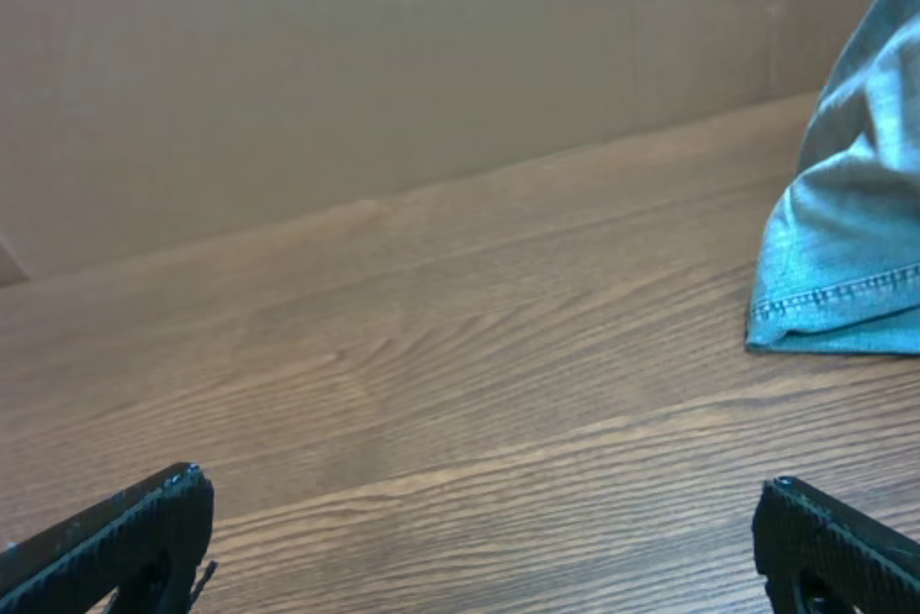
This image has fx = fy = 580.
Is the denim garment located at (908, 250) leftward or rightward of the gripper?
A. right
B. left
A
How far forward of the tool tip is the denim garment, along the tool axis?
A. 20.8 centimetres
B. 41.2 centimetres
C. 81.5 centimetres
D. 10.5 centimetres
A
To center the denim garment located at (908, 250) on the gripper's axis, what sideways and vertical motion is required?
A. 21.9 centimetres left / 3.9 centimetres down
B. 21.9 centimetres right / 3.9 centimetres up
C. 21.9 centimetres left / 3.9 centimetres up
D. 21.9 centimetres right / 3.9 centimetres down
D
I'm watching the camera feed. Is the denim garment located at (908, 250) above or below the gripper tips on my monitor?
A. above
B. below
A
